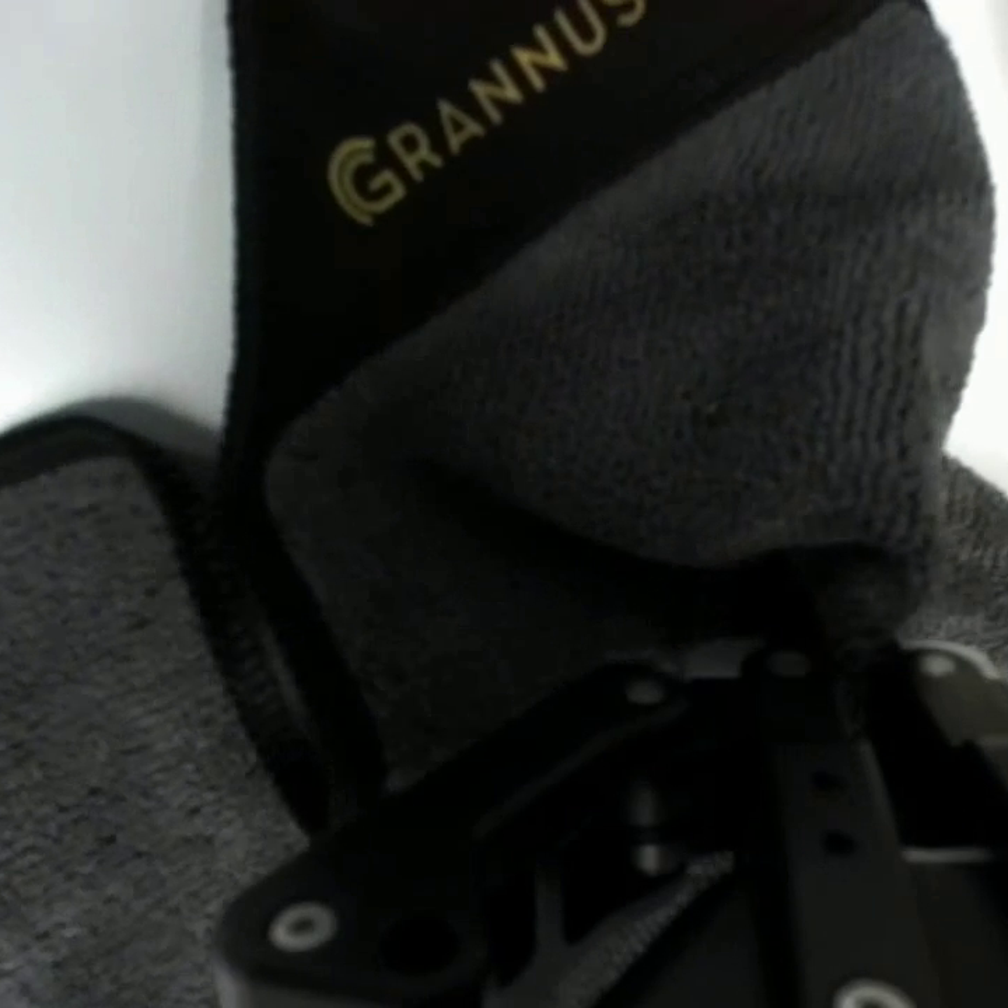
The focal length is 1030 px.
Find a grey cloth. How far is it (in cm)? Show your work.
Position in the image: (655, 417)
Opposite edges: (295, 557), (972, 345)
Apparent size = √((972 - 295)² + (557 - 345)²) = 709 px
True size ≈ 9.6 cm
Depth = focal length · true size / apparent size = 1030 · 9.6 / 709 = 13.9 cm
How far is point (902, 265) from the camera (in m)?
0.130
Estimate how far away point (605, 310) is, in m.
0.136
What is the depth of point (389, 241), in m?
0.137
